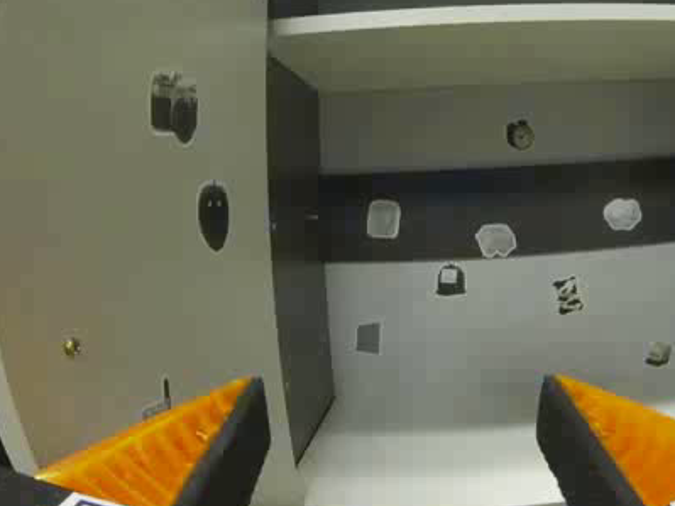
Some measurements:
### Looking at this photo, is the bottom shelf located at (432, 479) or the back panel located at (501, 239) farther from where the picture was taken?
the back panel

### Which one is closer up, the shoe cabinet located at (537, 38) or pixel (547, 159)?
Looks like the shoe cabinet located at (537, 38).

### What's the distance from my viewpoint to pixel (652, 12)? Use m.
Estimated at 0.322m.

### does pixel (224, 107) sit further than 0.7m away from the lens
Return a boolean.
false

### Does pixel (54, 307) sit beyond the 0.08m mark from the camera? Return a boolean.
true

